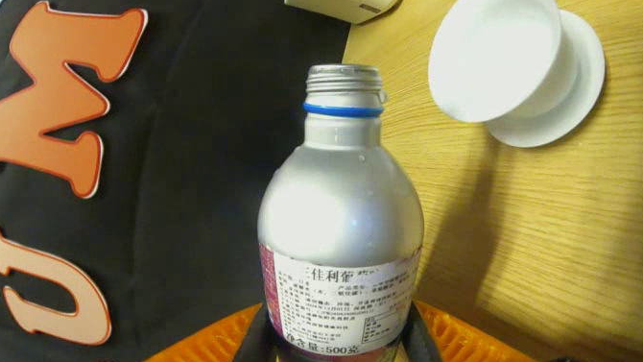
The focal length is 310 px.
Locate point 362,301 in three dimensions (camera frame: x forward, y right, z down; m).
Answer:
(0.094, 0.013, 0.045)

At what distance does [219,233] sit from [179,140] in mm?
203

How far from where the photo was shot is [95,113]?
420 mm

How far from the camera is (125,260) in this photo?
474 mm

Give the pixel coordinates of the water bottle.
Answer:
[340, 212]

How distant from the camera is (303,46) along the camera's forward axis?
1.702 ft

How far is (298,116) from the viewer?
565 mm

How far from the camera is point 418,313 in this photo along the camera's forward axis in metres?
0.122

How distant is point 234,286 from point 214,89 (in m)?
0.423

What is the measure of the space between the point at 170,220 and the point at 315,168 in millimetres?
495

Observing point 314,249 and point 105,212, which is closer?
point 314,249

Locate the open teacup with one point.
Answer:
[498, 59]

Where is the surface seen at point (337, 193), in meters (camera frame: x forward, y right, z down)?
(0.091, 0.005, 0.004)

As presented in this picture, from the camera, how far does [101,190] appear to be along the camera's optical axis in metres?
0.447

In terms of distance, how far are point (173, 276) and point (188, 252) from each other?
2.61 inches

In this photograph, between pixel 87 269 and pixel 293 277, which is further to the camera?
pixel 87 269

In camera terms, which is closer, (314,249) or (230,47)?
(314,249)

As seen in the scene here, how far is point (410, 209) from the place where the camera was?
98 mm

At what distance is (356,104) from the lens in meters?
0.092
